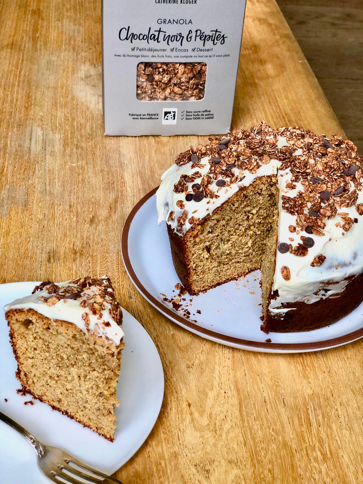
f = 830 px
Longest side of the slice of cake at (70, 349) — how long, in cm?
It comes to about 11.0cm.
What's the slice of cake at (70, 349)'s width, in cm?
7.2cm or so.
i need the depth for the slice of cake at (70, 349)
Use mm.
Roughly 543mm from the viewpoint.
